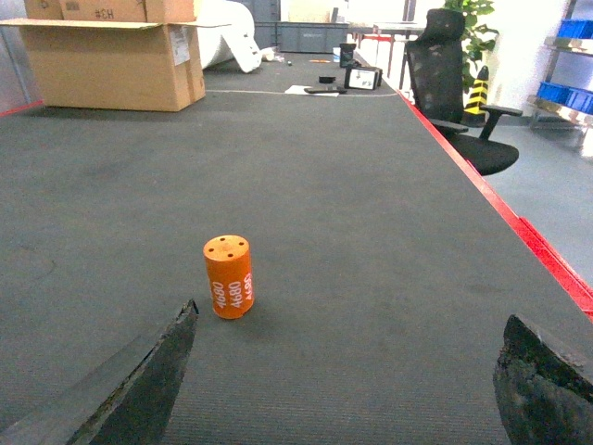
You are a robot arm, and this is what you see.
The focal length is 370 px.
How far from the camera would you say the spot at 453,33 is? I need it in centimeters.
Roughly 200.6 centimeters

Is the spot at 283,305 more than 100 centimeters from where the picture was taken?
No

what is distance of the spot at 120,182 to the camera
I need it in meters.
Roughly 0.707 meters

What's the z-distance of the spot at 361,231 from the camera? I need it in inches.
Roughly 22.3 inches

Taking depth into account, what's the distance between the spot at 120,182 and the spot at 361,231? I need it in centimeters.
Roughly 46.7 centimeters

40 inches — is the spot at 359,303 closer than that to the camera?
Yes

